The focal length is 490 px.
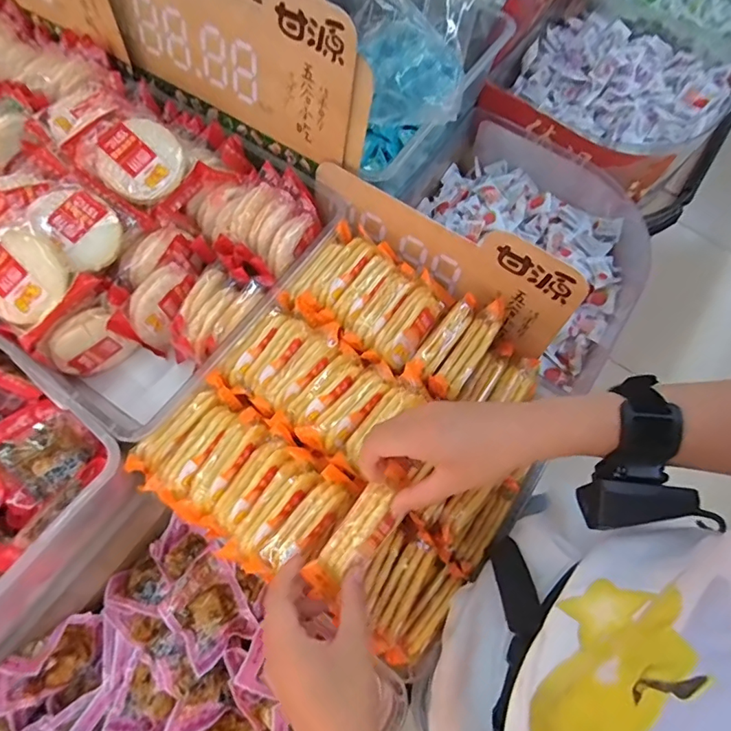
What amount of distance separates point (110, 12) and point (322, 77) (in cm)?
24.3

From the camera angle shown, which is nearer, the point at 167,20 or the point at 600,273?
the point at 167,20

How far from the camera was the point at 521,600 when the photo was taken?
0.345m

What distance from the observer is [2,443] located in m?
0.410

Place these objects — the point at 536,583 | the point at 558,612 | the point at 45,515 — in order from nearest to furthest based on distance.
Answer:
the point at 558,612
the point at 536,583
the point at 45,515

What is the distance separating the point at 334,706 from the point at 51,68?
0.627m

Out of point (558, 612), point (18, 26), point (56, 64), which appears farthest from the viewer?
point (18, 26)

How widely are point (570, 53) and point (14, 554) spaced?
0.933 m

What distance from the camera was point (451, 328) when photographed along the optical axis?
44.0 cm

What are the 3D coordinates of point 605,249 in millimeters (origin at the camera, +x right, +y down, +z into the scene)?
(304, -147, 624)

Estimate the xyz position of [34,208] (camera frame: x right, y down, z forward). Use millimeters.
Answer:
(-285, -135, 424)

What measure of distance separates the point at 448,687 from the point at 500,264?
0.349 m

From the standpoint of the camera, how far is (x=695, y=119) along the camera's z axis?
2.275 feet

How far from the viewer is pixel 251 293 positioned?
1.453 feet

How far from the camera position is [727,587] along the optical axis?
0.193 metres

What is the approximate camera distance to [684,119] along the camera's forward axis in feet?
2.313

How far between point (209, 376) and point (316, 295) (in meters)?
0.122

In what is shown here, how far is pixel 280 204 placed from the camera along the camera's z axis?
18.37 inches

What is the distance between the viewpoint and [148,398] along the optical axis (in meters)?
0.476

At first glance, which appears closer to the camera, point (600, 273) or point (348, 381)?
point (348, 381)

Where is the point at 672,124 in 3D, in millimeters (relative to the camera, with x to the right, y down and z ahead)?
(440, -344, 704)

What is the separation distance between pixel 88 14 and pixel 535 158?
21.16 inches

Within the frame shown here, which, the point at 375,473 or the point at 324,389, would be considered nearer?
the point at 375,473
